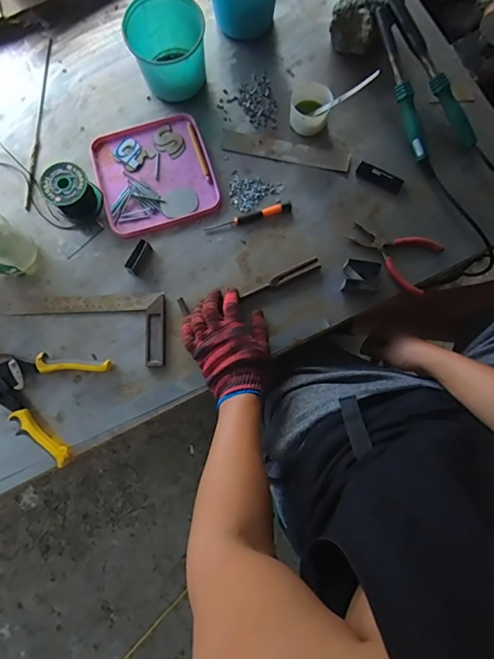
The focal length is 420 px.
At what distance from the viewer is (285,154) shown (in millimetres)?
688

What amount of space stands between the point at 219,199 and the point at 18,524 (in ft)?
4.004

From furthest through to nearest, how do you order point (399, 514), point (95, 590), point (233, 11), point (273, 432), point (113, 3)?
1. point (95, 590)
2. point (113, 3)
3. point (233, 11)
4. point (273, 432)
5. point (399, 514)

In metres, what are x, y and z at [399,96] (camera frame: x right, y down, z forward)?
(0.252, -0.388, 0.674)

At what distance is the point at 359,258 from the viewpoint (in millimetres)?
654

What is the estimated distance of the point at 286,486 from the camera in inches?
22.71

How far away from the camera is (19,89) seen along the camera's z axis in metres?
0.722

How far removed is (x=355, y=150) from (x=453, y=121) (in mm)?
179

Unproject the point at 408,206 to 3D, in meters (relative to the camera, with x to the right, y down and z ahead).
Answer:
(0.267, -0.206, 0.681)

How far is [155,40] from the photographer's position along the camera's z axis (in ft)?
2.265

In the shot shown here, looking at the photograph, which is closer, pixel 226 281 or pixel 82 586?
pixel 226 281

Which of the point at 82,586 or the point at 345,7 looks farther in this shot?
the point at 82,586

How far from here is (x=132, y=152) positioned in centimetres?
69.6

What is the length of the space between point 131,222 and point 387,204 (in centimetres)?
42.2

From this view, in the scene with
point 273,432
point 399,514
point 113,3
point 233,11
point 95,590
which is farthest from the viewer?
point 95,590

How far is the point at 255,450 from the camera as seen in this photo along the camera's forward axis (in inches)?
20.09

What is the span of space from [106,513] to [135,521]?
0.094m

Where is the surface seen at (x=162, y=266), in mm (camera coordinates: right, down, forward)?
(-135, -102, 668)

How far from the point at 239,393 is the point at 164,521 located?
93.5 centimetres

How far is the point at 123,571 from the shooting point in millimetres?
1312

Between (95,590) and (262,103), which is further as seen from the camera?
(95,590)

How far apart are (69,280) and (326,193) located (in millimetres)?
442

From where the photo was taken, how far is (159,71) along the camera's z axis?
2.078 ft
